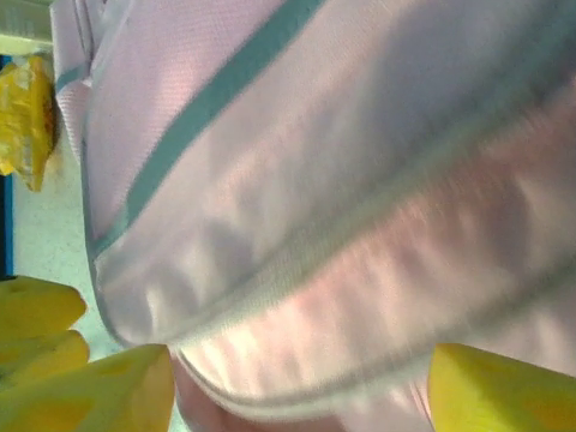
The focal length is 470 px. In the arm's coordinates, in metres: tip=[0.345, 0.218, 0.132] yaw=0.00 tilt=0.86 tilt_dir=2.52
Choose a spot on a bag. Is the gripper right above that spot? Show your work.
Bag: at (372, 132)
Spot straight below the gripper: (410, 324)
Gap right in the picture ~ -0.004 m
Gap up in the picture ~ 0.050 m
Picture right, in the arm's axes = (cos(yaw), sin(yaw)) = (cos(0.00), sin(0.00)) = (1.000, 0.000)
Picture up, in the arm's axes = (-sin(yaw), cos(yaw)) = (0.000, 1.000)
Move = gap right * picture right + gap up * picture up = -0.004 * (1.000, 0.000) + 0.050 * (0.000, 1.000) = (-0.004, 0.050) m
Goal = tip + move = (0.345, 0.218) + (-0.004, 0.050) = (0.341, 0.268) m
Length of the move = sqrt((-0.004)**2 + 0.050**2) = 0.050 m
Lined up (within 0.02 m)? 0.050 >= 0.02, so no
